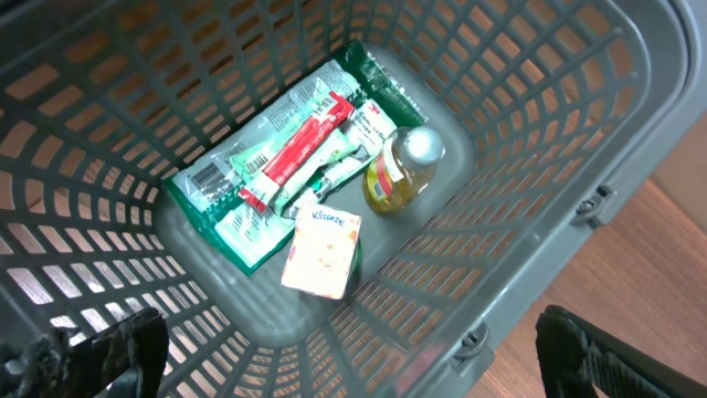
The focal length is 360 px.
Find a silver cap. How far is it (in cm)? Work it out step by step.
Pixel: (423, 144)
Opposite edges: (410, 132), (437, 159)
Size in the image = sqrt((437 - 410)**2 + (159 - 132)**2) = 38 px
True size ~ 2.9 cm
Distance = focal length * true size / size in the image = 360 * 2.9 / 38 = 27.5 cm
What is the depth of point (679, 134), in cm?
19.7
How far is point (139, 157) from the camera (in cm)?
32.3
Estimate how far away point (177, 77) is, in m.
0.28
